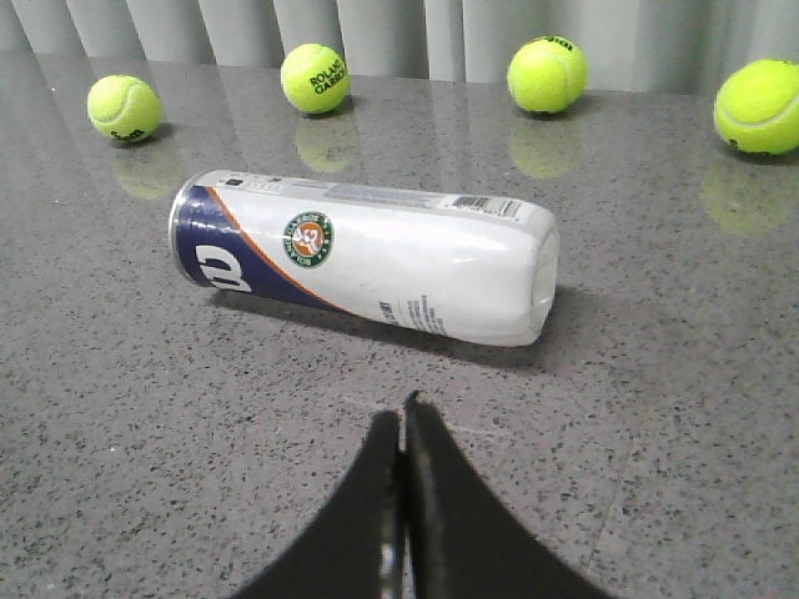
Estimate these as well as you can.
From the image, the width of the can is estimated at 2.6 inches.
Taking its longest dimension, the can measures about 8.3 inches.
The camera is separated from the can by 11.1 inches.
